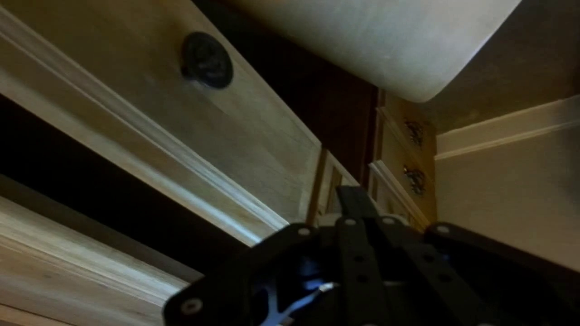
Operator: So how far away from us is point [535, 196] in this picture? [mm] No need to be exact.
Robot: 818 millimetres.
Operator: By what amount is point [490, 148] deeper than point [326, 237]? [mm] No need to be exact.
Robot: 829 millimetres.
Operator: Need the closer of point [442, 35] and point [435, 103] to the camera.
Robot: Point [442, 35].
